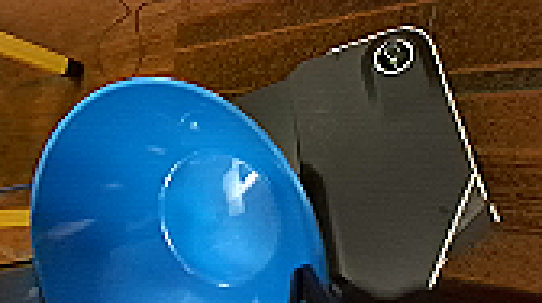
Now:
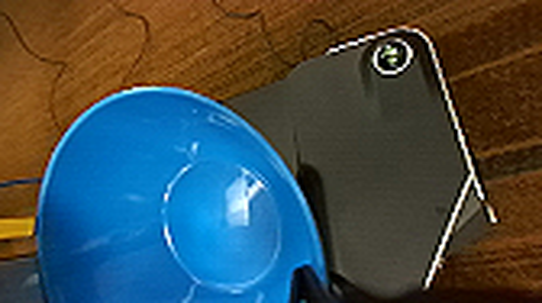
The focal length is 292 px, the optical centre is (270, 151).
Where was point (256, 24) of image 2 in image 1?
out of view
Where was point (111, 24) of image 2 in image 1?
out of view
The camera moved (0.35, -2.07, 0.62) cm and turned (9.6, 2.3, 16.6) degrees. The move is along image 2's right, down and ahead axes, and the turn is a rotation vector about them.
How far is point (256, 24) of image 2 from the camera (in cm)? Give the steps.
In image 1: out of view, so can't triangulate
Estimated depth: about 81.5 cm
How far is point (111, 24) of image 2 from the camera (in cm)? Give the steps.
In image 1: out of view, so can't triangulate
Estimated depth: about 99.1 cm
